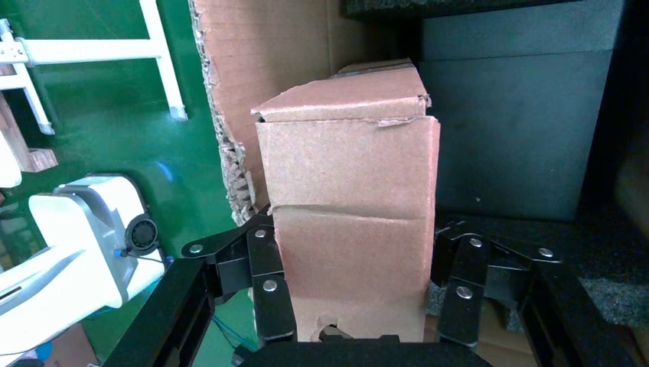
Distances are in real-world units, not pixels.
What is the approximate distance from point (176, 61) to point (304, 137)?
146.2 cm

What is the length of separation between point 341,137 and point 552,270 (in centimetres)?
8.0

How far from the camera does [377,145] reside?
104 mm

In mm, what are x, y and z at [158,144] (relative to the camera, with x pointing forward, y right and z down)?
(1605, -810, -210)

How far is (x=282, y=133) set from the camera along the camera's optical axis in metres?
0.109

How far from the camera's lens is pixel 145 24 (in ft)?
4.305

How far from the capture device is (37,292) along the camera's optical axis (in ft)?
4.189

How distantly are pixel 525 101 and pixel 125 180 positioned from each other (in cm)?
179.9

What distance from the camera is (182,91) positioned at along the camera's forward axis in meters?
1.404

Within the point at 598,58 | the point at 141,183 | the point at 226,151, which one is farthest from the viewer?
the point at 141,183

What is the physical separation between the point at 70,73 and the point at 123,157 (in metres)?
0.466

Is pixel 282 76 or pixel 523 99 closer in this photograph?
pixel 282 76

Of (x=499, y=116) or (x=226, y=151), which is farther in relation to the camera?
(x=499, y=116)

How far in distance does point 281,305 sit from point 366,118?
60 mm

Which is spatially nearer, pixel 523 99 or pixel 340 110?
pixel 340 110

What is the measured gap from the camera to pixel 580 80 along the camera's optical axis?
11.49 inches

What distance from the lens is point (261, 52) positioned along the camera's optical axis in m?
0.200

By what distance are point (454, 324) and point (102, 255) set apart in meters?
1.783

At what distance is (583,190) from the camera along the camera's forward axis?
1.110 feet

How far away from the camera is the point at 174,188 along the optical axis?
1707 millimetres

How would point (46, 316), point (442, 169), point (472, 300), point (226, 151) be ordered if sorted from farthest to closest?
point (46, 316) → point (442, 169) → point (226, 151) → point (472, 300)

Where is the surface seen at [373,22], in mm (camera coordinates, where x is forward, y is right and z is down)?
(325, 47, -162)

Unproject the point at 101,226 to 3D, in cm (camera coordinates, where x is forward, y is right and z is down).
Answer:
(151.7, -102.8, 18.1)
